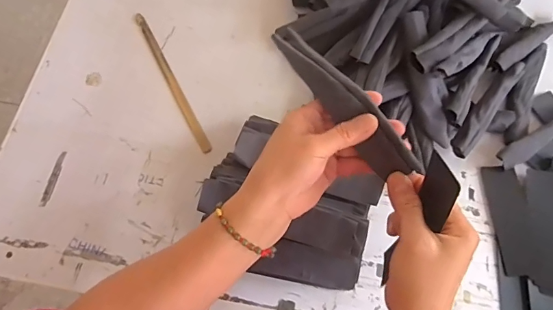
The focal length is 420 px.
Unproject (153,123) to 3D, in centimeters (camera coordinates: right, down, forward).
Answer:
(-18.3, -4.8, 62.6)

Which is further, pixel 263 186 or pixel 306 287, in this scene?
pixel 306 287

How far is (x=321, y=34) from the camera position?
62.6 cm

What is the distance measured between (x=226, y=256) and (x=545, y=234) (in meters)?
0.450

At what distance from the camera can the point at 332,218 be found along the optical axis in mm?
480

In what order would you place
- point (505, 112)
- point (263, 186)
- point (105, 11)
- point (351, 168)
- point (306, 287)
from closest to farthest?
point (263, 186) < point (351, 168) < point (306, 287) < point (505, 112) < point (105, 11)

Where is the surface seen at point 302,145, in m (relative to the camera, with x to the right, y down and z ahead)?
(0.022, -0.008, 0.350)

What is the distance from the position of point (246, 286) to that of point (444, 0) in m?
0.476

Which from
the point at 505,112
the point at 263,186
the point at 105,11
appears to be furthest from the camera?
the point at 105,11

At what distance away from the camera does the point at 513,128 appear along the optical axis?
606mm

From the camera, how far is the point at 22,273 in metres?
0.533

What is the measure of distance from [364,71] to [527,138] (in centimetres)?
24.8

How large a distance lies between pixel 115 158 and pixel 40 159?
0.102 metres

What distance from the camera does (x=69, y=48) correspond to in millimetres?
655

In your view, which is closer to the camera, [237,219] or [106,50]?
[237,219]

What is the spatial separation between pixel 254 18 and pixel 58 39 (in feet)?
1.035

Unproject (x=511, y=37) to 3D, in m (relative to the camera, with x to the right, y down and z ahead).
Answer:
(0.362, -0.182, 0.646)

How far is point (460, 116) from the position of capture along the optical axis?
0.567m

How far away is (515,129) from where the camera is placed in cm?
60.4

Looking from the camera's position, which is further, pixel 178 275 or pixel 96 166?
pixel 96 166

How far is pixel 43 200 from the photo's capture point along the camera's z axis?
1.882 feet

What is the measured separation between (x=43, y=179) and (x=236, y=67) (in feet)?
1.059

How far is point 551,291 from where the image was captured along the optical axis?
0.537m
